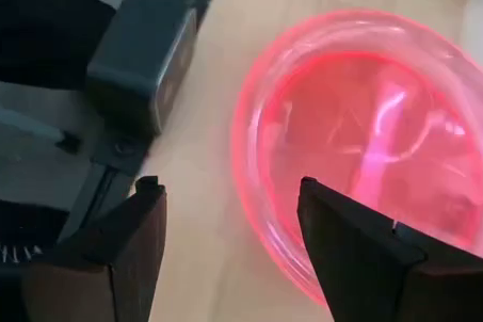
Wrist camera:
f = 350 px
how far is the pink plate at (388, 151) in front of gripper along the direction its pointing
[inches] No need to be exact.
3 inches
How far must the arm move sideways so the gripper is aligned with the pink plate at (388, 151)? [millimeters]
85 millimeters right
